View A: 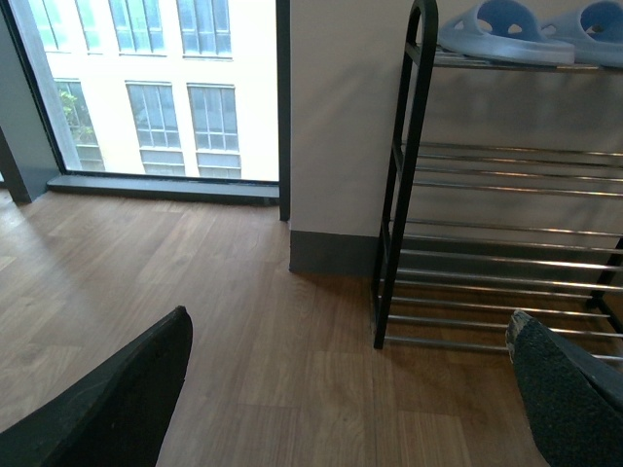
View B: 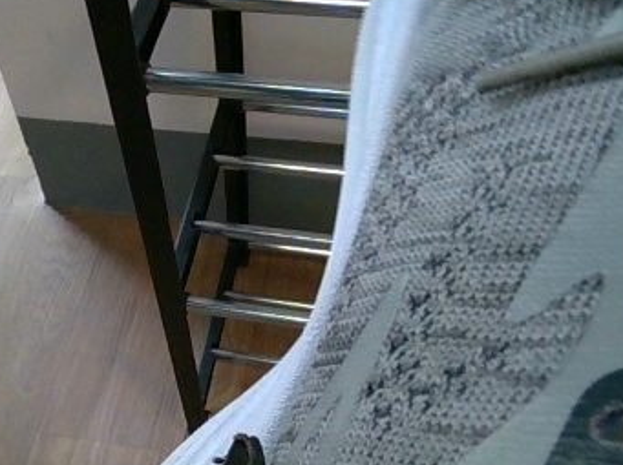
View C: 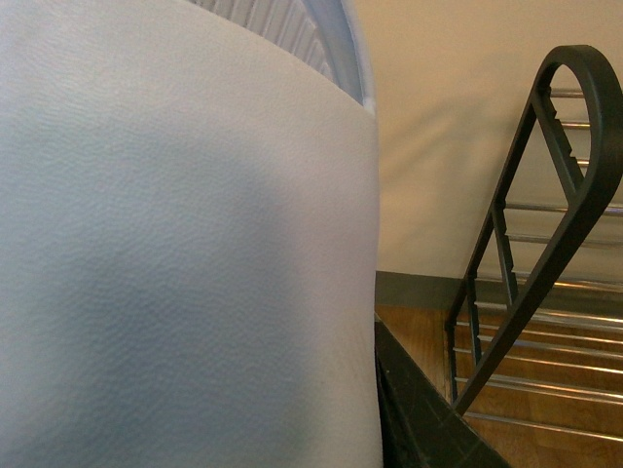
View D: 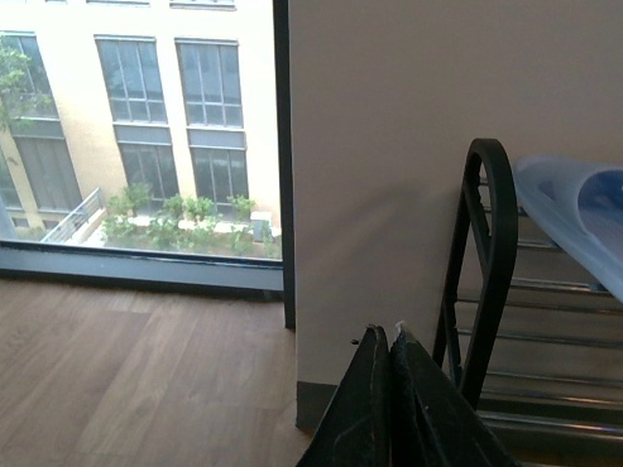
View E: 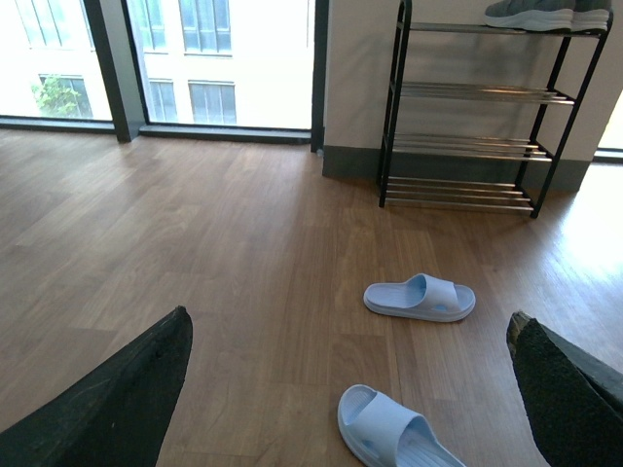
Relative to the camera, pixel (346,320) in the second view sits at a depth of 3.7in.
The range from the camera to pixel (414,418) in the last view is 21.6in.
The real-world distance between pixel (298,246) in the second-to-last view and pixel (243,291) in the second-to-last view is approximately 21.4in.
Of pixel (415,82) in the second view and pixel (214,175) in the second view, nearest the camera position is pixel (415,82) in the second view.
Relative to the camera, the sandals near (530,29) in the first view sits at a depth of 18.3in.
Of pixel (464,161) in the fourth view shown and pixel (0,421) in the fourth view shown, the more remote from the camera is pixel (0,421) in the fourth view shown.
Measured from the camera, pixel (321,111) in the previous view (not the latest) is 20.5in away.
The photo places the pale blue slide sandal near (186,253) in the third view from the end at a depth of 2.3in.
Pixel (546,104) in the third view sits 13.8in from the camera.
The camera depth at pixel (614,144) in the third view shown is 9.9in.
